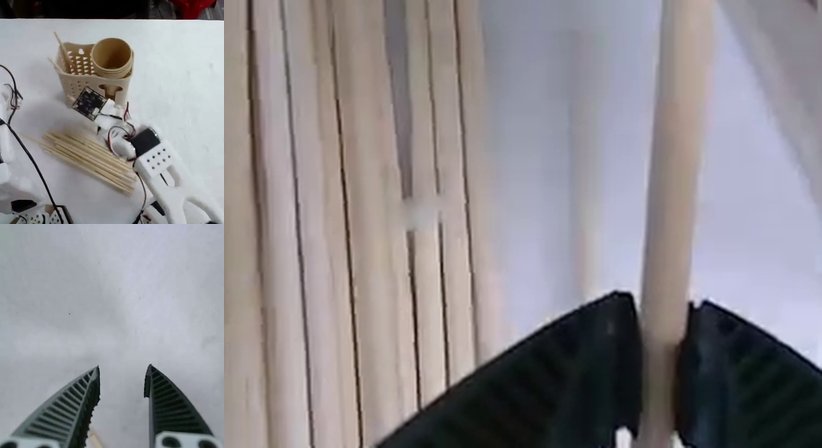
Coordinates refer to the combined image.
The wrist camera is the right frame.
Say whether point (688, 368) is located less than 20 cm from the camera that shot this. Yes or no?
Yes.

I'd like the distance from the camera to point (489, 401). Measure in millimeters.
Estimated at 112 mm.

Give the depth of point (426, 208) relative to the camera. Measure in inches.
Close to 8.4 in.

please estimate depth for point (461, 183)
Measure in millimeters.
Approximately 214 mm.

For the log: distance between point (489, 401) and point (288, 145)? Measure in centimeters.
Around 11.3 cm, point to point.

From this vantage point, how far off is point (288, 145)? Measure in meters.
Somewhere near 0.210 m.

